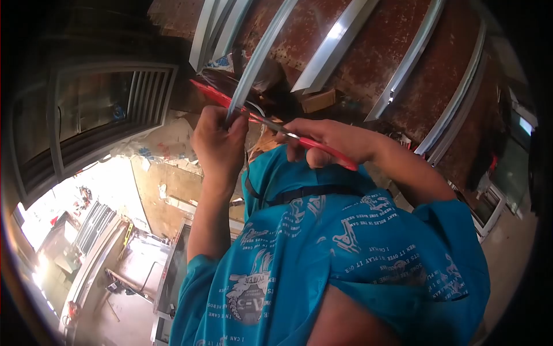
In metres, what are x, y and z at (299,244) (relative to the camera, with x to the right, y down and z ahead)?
(0.033, 0.090, 0.206)

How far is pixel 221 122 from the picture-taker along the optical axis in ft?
0.815

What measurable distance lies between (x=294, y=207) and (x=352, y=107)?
1178 millimetres

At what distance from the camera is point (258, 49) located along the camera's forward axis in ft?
0.718

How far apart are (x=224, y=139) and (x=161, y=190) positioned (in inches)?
66.11

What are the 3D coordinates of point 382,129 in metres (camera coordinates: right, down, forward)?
(0.934, -0.365, 1.270)

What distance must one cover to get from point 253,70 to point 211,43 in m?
0.236

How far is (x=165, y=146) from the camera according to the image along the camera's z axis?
0.972m

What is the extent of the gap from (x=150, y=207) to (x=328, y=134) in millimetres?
2106

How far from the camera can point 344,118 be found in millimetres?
1219

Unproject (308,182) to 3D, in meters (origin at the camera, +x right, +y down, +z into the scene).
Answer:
(0.065, 0.018, 0.316)

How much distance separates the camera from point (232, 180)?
268 mm

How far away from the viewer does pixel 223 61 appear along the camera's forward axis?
597 mm

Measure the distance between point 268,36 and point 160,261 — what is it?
8.454ft

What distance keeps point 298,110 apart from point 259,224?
131.7 cm

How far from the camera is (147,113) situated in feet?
3.667

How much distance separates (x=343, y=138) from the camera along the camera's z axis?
225 mm

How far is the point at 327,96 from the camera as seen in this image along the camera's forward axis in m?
1.021
